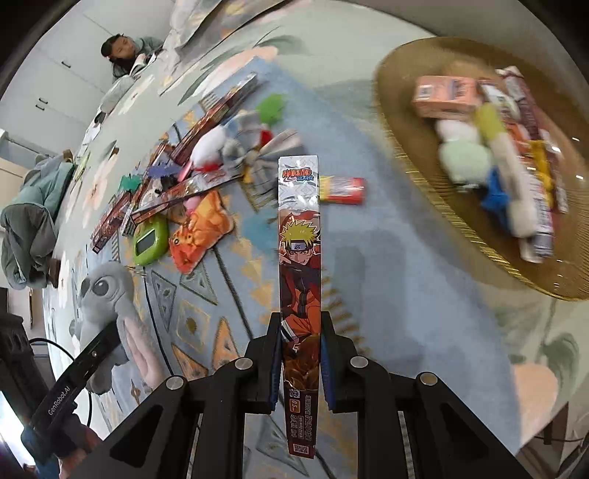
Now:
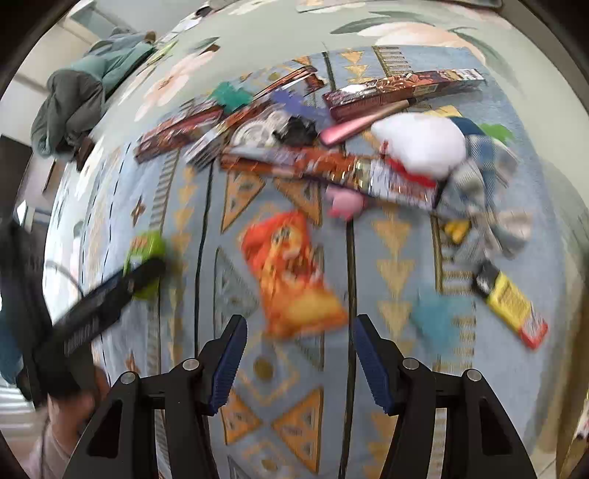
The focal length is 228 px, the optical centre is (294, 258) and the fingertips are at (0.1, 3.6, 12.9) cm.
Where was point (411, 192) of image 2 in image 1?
[218, 176]
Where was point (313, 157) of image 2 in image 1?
[169, 191]
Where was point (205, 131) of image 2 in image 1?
[126, 210]
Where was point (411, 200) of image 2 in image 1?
[220, 180]
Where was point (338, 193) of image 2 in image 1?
[187, 201]
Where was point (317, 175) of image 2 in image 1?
[174, 199]
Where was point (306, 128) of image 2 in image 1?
[169, 179]
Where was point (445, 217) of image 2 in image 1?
[236, 175]
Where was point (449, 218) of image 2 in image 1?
[237, 174]
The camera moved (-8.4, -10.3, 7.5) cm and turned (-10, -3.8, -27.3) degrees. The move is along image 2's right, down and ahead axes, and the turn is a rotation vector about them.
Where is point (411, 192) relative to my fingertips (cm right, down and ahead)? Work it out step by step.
Match in image 1: (218, 176)
Lens distortion: too large to triangulate
Estimated depth ≈ 12.3 cm
Right of the camera ≈ 7.2 cm
Down from the camera ≈ -4.1 cm
Offset = (right, down, depth) − fingertips = (7.2, -4.1, 12.3) − (0.1, 3.6, 12.9) = (7.1, -7.7, -0.6) cm
Between the fingers? no
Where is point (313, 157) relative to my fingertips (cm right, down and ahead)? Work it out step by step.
Match in image 1: (169, 191)
Lens distortion: too large to triangulate
Estimated depth ≈ 14.1 cm
Right of the camera ≈ 1.3 cm
Down from the camera ≈ -6.7 cm
Offset = (right, down, depth) − fingertips = (1.3, -6.7, 14.1) − (0.1, 3.6, 12.9) = (1.2, -10.3, 1.2) cm
Between the fingers? no
